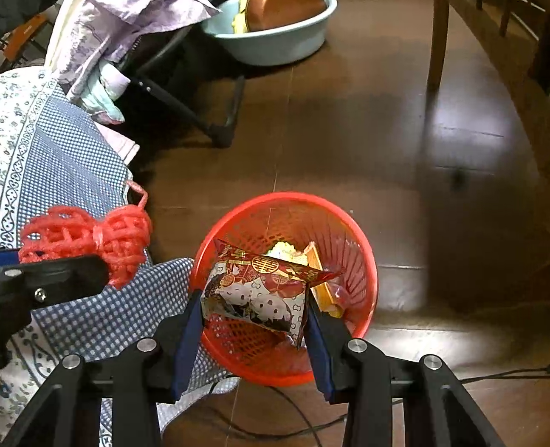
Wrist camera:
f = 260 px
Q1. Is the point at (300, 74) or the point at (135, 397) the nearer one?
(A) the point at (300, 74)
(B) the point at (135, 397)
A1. (B)

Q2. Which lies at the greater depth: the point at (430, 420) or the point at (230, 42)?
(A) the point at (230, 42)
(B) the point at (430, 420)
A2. (A)

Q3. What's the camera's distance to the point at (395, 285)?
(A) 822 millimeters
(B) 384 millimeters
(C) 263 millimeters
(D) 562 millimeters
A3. (B)

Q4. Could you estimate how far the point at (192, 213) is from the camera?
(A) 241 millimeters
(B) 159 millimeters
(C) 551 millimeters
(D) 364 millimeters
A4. (C)

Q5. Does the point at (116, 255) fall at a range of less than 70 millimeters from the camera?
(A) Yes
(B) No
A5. (B)

